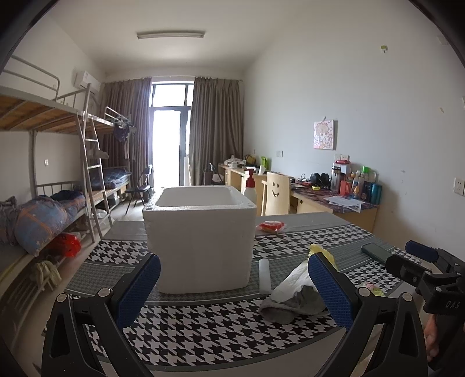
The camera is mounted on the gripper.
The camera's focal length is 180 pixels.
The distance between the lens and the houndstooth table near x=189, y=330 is 8.1 inches.
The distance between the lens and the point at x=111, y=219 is 72.8 inches.
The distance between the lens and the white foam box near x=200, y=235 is 10.1 inches.
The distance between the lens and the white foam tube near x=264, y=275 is 13.2 inches.
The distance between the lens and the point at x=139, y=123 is 124.1 inches.
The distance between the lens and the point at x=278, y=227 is 21.4 inches.
